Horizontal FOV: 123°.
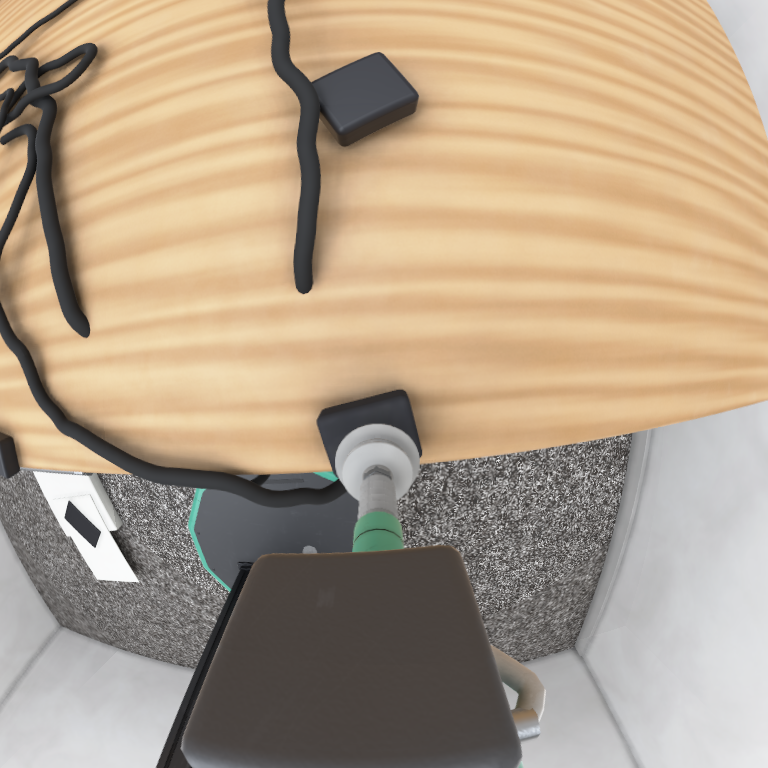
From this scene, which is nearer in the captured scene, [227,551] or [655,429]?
[227,551]

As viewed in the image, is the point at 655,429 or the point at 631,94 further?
the point at 655,429

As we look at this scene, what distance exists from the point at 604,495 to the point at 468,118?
51.00 inches

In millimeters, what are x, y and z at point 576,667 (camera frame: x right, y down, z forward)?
(933, 1375, 1168)

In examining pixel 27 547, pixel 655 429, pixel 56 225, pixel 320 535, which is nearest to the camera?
pixel 56 225

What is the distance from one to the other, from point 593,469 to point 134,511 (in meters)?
1.662

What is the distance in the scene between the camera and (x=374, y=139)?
0.656ft

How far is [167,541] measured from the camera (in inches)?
42.62

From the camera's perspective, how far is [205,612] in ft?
3.827

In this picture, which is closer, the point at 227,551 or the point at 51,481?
the point at 227,551

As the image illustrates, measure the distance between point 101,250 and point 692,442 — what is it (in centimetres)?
126.9

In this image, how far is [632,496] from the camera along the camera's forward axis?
1020 millimetres

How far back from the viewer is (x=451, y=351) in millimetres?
232

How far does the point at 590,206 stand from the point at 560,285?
0.069 m

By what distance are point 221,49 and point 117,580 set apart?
1741mm

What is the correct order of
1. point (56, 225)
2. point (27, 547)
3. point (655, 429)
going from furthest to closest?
point (27, 547) > point (655, 429) > point (56, 225)

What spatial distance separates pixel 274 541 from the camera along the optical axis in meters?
0.796

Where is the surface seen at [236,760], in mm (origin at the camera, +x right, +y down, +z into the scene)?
(-13, 32, 16)

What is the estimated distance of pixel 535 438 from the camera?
24.8 cm

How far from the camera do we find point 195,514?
0.779 metres

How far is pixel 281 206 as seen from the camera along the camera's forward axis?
8.21 inches

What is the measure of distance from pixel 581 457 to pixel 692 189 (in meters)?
1.010

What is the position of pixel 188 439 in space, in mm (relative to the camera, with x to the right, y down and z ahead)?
(-148, 42, 241)
